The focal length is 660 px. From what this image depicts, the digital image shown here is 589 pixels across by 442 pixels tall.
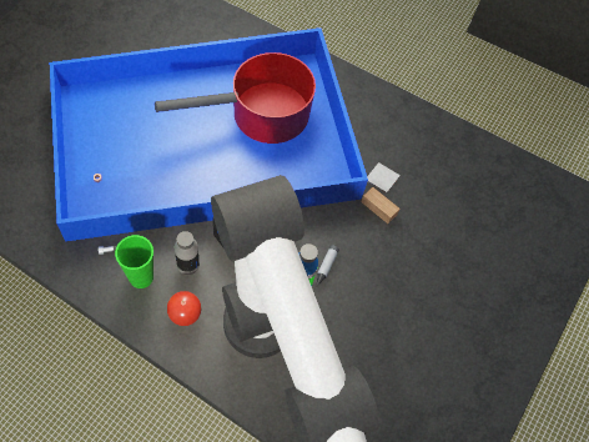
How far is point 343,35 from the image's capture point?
241.9cm

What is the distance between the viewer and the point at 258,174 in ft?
4.529

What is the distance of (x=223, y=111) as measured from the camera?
144.9 cm

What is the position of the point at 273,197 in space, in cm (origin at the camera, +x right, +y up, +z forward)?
(-2.9, 3.2, 91.8)

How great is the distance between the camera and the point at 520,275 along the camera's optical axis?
4.357 feet

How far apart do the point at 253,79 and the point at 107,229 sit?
1.546 feet

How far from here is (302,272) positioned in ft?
3.121

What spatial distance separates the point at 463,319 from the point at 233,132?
0.593 metres

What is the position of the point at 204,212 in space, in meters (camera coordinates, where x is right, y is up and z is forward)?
(-0.177, 0.016, 1.288)

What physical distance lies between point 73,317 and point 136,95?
0.727 meters

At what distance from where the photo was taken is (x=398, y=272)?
1.306 meters

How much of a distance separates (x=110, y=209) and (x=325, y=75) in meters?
0.555

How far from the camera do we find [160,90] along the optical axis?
1.462 metres

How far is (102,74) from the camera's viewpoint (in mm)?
1443

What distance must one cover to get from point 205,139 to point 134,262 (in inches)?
12.93

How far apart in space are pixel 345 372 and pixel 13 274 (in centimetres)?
126.0

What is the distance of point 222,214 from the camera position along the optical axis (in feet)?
2.948

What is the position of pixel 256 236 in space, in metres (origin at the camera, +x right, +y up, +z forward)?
(-0.053, -0.021, 0.911)
